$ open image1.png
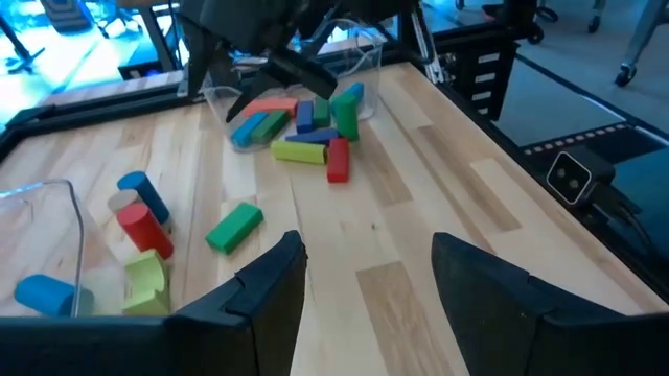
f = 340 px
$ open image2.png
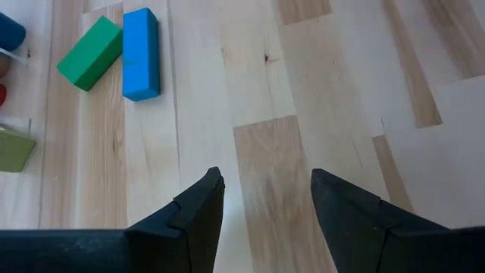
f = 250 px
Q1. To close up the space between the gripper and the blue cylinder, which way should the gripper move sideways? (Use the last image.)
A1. Left.

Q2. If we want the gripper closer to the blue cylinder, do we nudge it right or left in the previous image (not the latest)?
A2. Left.

